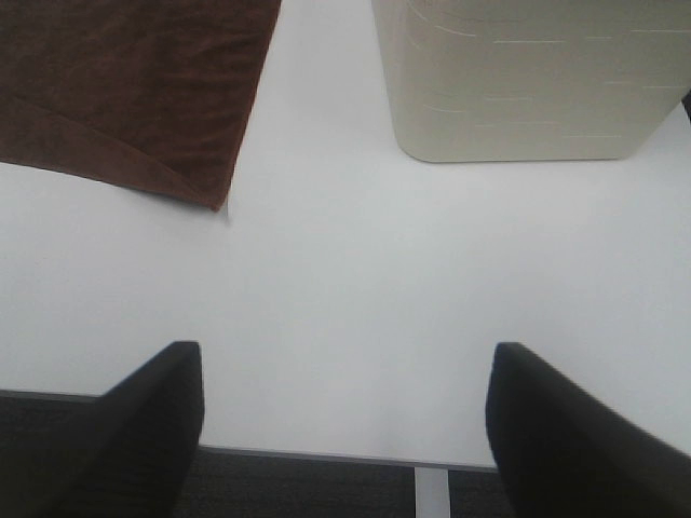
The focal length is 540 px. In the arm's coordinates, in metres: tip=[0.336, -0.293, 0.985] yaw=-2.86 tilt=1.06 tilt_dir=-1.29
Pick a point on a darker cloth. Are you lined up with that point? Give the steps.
Darker cloth: pixel (131, 94)
Spot straight below the gripper: below the picture
Offset right in the picture ≈ -0.177 m
Offset up in the picture ≈ 0.346 m
Picture right, in the arm's axes = (cos(yaw), sin(yaw)) = (cos(-2.86), sin(-2.86)) = (-0.961, -0.278)
Picture up, in the arm's axes = (-sin(yaw), cos(yaw)) = (0.278, -0.961)
Move = offset right × picture right + offset up × picture up = -0.177 × (-0.961, -0.278) + 0.346 × (0.278, -0.961) = (0.266, -0.283) m
New position = tip + move = (0.336, -0.293) + (0.266, -0.283) = (0.602, -0.576) m
Length of the move = √(0.266² + (-0.283)²) = 0.388 m
Lined up (within 0.02 m)? 0.388 ≥ 0.02, so no
